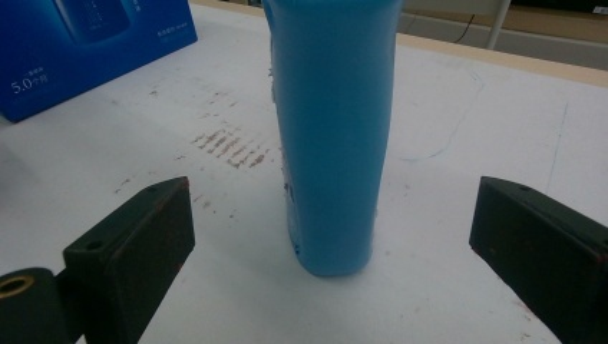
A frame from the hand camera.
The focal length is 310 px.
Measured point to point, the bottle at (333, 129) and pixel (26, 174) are 30.4 centimeters apart.
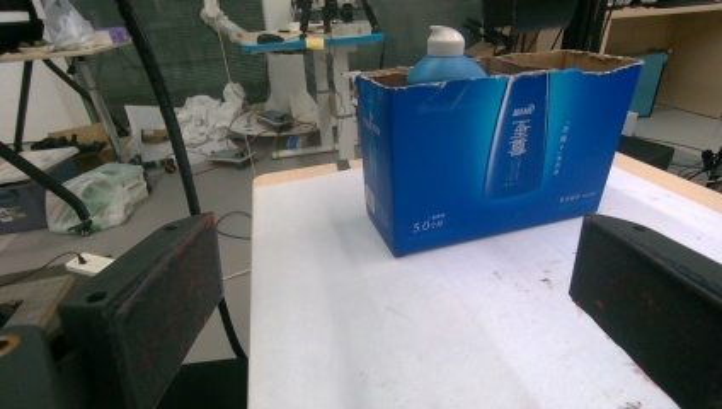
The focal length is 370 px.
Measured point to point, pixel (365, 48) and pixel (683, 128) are 275.7 centimeters apart.
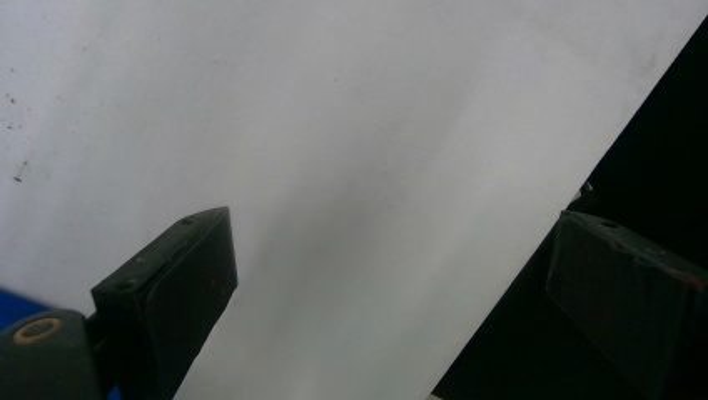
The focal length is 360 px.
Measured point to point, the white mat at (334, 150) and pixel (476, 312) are 13.4 centimeters apart.
